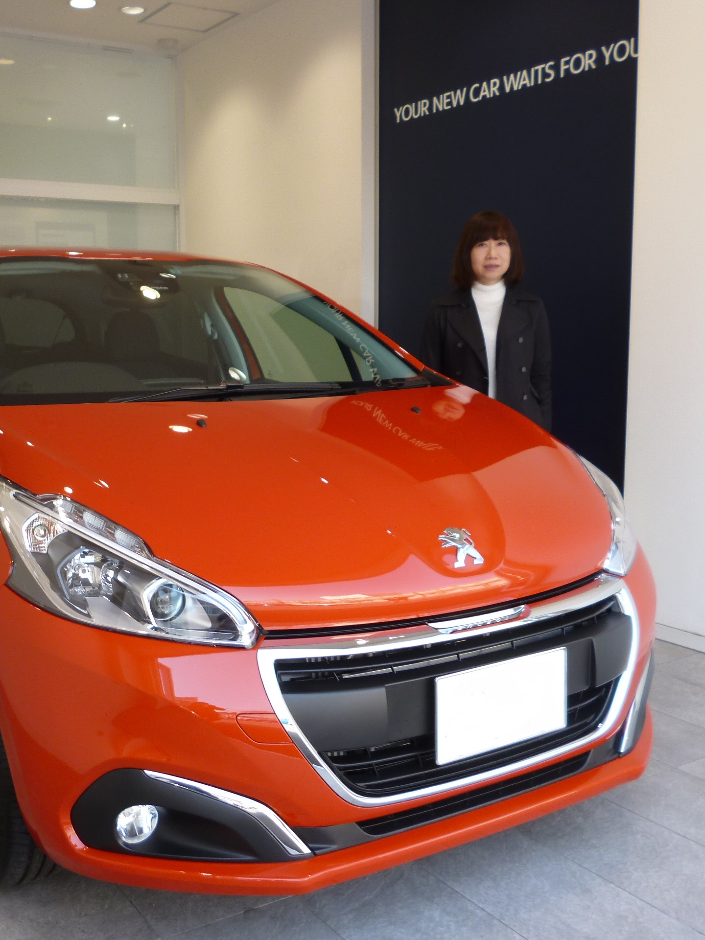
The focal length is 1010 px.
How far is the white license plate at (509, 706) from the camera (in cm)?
190.0
